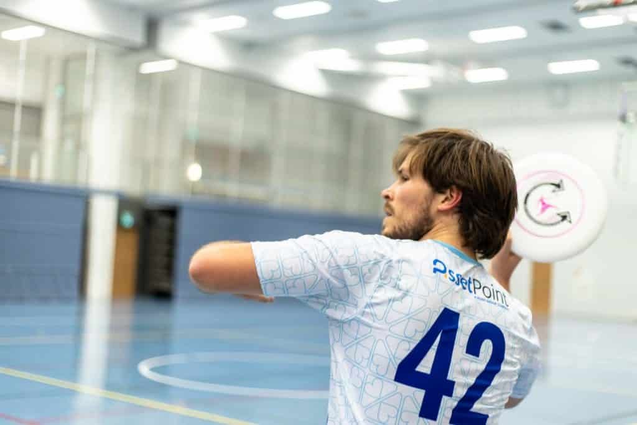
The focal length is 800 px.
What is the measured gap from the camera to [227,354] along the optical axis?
12.5m

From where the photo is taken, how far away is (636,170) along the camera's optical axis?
1096 inches

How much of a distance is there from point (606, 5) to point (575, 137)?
19.9m

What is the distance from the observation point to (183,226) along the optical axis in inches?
980

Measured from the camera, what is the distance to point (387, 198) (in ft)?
7.36

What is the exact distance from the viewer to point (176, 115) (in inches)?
1011

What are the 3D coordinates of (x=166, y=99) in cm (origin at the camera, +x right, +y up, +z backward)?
(-484, 358, -2553)

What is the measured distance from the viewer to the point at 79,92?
915 inches

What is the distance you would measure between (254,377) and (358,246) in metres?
8.53

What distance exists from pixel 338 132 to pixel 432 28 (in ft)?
27.3

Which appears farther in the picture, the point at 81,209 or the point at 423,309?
the point at 81,209

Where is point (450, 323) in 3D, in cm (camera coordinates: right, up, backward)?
(35, -30, -213)

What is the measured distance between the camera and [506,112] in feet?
105

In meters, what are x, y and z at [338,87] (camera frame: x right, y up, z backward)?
(0.78, 4.82, -30.94)

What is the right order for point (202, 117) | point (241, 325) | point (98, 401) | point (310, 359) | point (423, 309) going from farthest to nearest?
point (202, 117)
point (241, 325)
point (310, 359)
point (98, 401)
point (423, 309)

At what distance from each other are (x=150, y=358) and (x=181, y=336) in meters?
3.36

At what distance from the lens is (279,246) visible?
1997 mm

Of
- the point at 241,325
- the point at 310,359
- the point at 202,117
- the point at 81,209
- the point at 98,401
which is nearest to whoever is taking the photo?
the point at 98,401

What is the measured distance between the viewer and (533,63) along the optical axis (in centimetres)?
2761

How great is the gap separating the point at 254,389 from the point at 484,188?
7.54 m

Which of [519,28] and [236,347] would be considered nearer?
[236,347]

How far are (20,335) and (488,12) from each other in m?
15.3

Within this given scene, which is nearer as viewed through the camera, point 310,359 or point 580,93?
point 310,359
